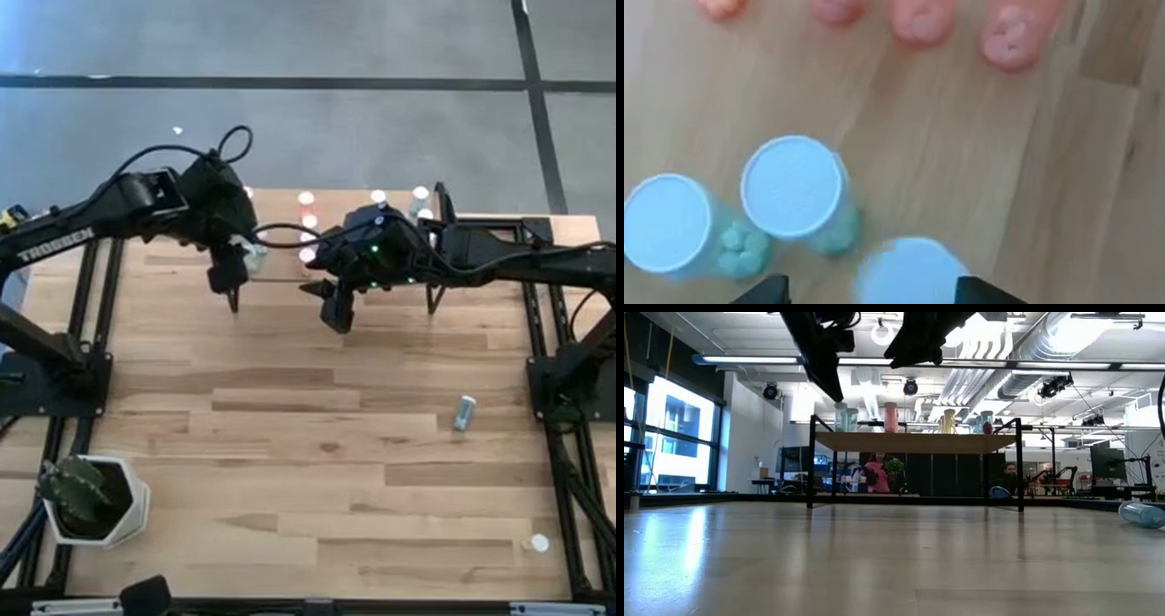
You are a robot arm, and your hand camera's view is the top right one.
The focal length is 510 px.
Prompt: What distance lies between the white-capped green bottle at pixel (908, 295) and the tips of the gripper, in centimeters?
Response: I'd put it at 1.1 centimeters.

